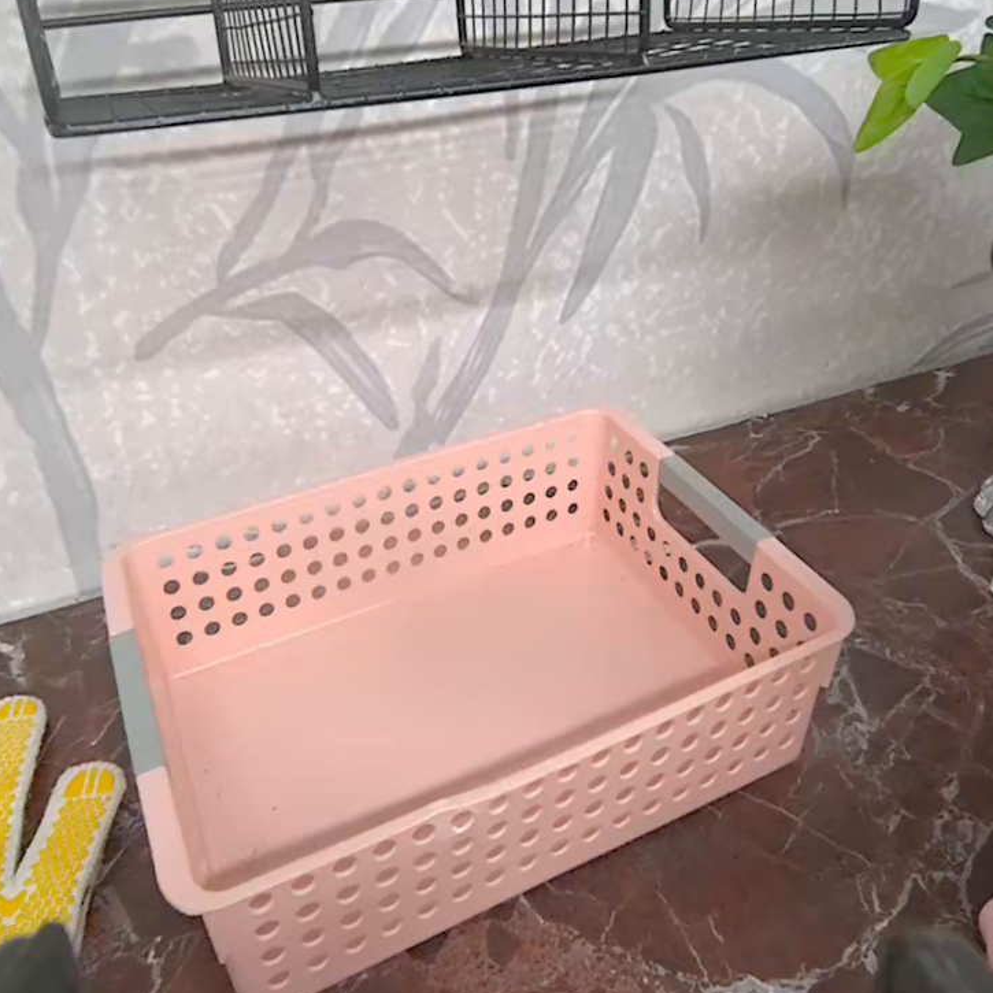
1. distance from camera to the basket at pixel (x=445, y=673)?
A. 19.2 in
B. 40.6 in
A.
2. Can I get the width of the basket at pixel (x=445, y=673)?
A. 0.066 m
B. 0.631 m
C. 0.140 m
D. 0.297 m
D.
